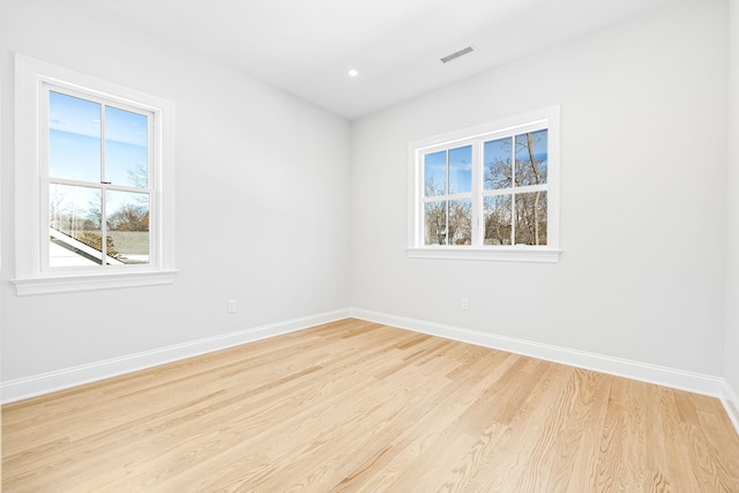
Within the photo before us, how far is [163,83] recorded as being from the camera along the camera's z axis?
2.82m

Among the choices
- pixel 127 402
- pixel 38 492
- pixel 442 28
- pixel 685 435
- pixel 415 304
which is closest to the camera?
pixel 38 492

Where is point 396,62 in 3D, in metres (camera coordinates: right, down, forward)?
(0.27, -1.83, 3.19)

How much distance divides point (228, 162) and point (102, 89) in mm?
1065

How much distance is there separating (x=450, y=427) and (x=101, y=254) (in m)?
2.90

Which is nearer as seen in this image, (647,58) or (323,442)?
(323,442)

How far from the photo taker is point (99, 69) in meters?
2.49

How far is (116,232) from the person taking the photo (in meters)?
2.65

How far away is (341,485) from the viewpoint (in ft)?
4.57

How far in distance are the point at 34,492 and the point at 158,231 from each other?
1.95 meters

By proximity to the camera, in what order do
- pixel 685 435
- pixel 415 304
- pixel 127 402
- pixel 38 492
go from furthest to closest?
pixel 415 304
pixel 127 402
pixel 685 435
pixel 38 492

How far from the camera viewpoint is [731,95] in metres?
2.13

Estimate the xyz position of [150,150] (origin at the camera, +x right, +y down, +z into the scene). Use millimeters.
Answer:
(-1934, -847, 2830)

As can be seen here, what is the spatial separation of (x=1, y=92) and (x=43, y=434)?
2.14m

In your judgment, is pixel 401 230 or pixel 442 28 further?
pixel 401 230

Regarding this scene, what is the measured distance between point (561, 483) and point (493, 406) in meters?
0.66

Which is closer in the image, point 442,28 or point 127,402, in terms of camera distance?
point 127,402

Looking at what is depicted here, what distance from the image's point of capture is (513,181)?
3.25 meters

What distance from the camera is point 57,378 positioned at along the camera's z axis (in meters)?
2.28

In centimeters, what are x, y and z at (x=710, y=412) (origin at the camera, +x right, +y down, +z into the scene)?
(214, 104, 201)

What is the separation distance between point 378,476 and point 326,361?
1.46m

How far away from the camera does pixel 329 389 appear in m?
2.30

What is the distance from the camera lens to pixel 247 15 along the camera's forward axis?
254cm
